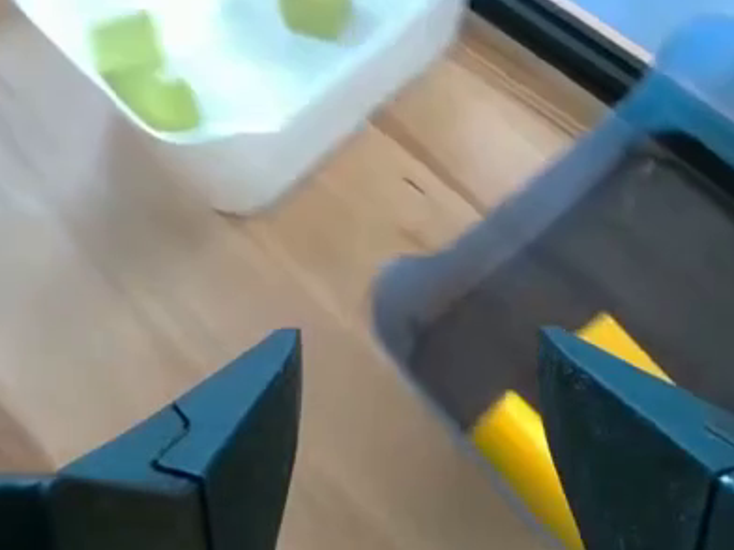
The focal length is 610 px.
How far would my fingertips travel in a straight line to get to the dark grey bin near [731, 247] (mm)?

249 millimetres

how much do we translate the arm in the plane at right angles to the fingers to target the white bin near [248, 49]
In mm, please.

81 millimetres left and 40 millimetres up

Is the gripper going to be short of the white bin near [248, 49] even after moving 600 millimetres in the direction it points? (yes/no)

no

